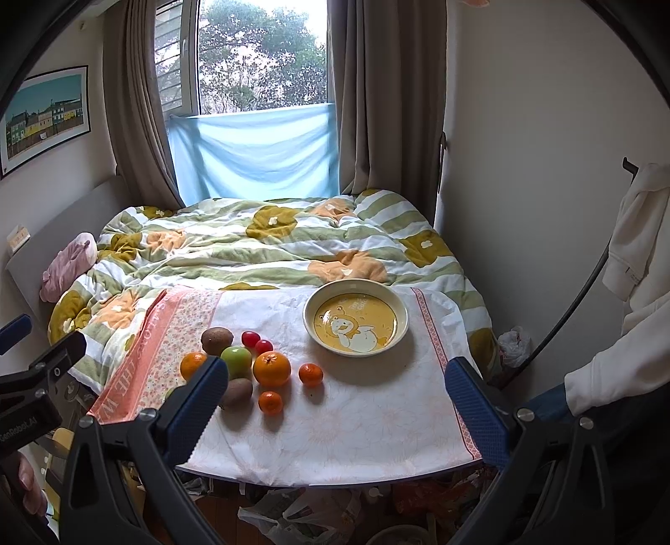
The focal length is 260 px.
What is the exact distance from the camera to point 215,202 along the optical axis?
133.9 cm

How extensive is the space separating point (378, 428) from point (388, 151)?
130.8 cm

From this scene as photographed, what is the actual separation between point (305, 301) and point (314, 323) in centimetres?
7.4

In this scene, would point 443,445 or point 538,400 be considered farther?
point 538,400

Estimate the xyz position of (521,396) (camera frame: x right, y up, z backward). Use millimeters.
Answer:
(699, -415, -714)

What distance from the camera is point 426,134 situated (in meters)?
1.233

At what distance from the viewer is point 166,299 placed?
0.549 m

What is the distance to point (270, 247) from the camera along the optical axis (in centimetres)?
102.7

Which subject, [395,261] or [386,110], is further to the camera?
[386,110]

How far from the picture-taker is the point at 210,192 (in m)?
1.562

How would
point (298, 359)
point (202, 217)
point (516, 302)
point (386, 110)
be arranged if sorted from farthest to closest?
point (202, 217) > point (386, 110) > point (516, 302) > point (298, 359)

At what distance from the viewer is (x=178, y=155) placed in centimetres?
136.1

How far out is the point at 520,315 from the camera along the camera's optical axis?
2.572ft

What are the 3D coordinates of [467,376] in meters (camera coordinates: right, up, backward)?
(0.053, -0.036, -0.089)

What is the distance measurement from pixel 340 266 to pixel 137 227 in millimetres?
1196

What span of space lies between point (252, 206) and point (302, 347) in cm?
102.0

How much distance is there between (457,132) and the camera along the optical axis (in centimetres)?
109.0

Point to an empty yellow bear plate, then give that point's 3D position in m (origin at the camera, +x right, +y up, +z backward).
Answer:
(399, 305), at (0.128, -0.039, -0.501)
